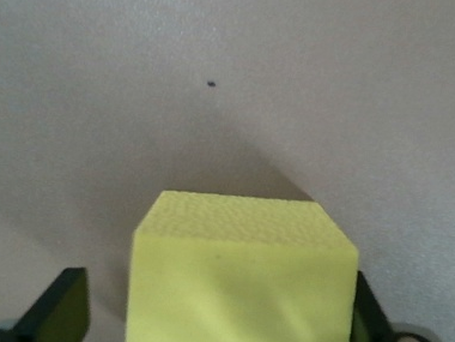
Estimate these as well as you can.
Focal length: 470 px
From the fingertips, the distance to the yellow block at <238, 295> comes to 0.044 m.
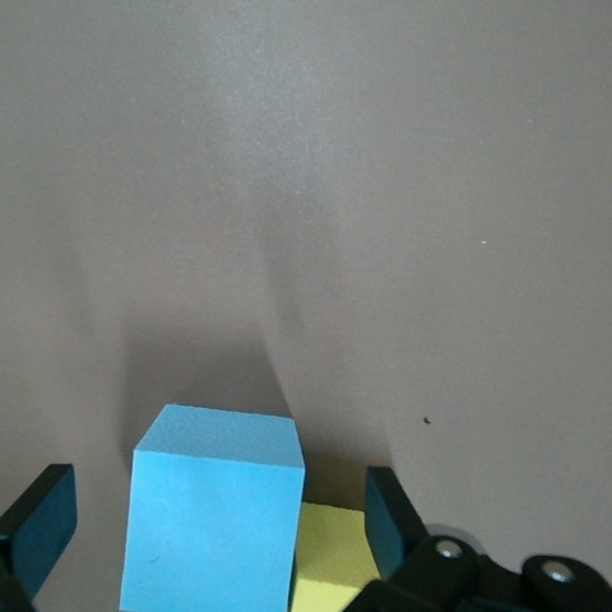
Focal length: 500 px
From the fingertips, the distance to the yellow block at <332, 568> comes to 0.058 m.
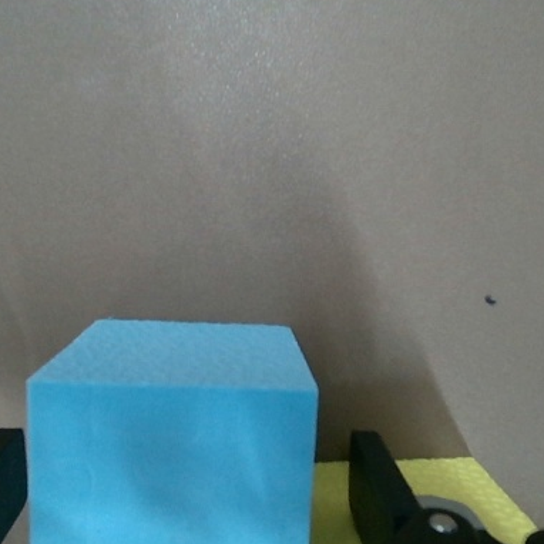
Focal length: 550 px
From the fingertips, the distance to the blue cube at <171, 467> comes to 0.056 m.
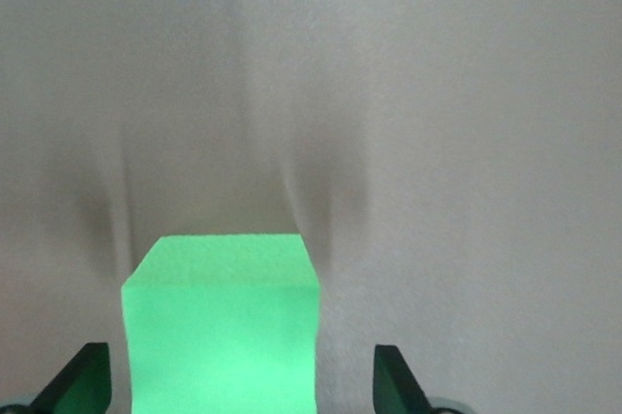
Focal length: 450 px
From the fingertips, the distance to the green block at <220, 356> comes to 0.042 m.
